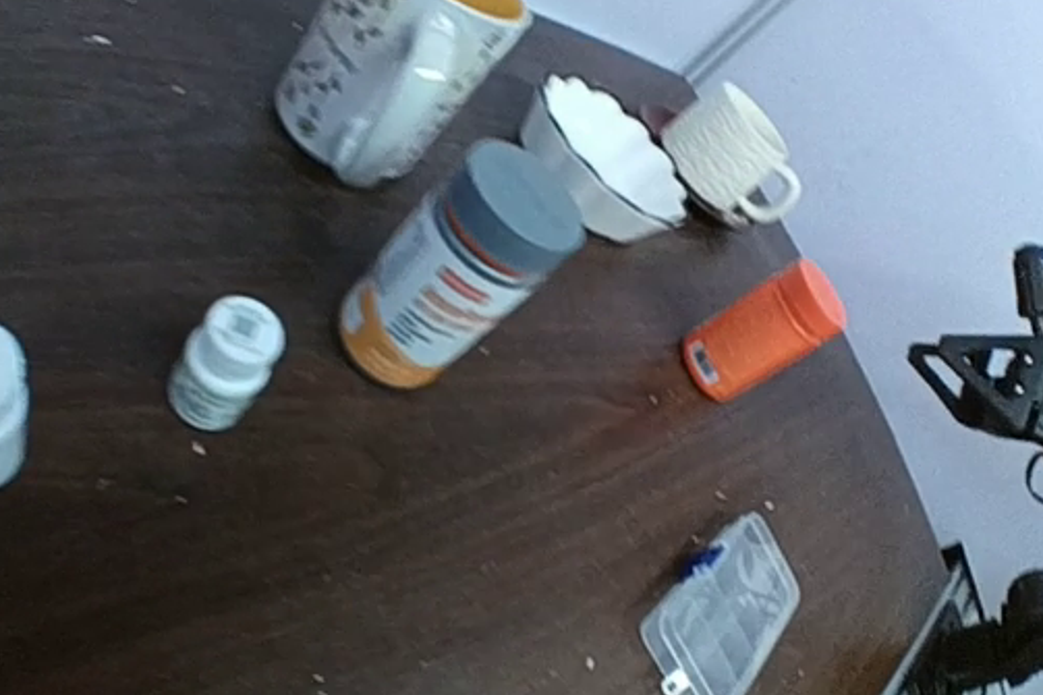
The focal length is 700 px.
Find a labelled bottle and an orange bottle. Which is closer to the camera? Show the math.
Labelled bottle: pixel (488, 235), depth ≈ 22.9 cm
Orange bottle: pixel (791, 316), depth ≈ 38.7 cm
Comparison: 22.9 < 38.7
Answer: labelled bottle
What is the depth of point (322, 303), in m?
0.310
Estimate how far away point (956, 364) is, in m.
0.389
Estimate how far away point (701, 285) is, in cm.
52.9
